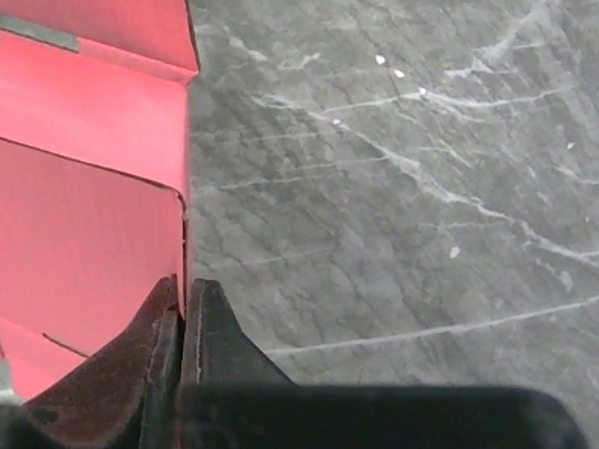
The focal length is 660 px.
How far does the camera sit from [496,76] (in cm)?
31.8

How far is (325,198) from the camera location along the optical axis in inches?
11.78

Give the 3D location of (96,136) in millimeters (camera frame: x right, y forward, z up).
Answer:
(-40, 126, 17)

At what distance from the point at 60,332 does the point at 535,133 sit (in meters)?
0.23

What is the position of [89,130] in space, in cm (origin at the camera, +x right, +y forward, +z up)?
(-4.2, 12.6, 1.9)

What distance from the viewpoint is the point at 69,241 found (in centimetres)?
15.9

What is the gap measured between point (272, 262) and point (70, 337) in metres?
0.12

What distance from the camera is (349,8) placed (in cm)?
30.5

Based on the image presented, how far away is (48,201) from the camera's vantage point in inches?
5.94

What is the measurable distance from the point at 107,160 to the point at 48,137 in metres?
0.01

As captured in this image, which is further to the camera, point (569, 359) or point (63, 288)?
point (569, 359)

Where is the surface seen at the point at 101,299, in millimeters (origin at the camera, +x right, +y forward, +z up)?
(-53, 171, -20)

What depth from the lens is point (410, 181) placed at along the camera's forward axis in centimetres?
30.7

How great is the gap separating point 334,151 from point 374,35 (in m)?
0.06

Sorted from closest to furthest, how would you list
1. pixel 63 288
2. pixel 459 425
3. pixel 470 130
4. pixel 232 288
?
pixel 459 425, pixel 63 288, pixel 232 288, pixel 470 130

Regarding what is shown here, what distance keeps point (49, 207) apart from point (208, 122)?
0.14 metres

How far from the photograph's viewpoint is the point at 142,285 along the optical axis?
0.16m

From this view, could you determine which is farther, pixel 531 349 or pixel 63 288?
pixel 531 349

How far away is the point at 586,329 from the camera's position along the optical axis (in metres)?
0.32

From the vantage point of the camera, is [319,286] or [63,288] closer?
[63,288]

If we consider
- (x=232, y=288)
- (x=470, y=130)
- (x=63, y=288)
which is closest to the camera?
(x=63, y=288)

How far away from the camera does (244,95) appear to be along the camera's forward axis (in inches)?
11.57

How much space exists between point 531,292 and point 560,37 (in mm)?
121
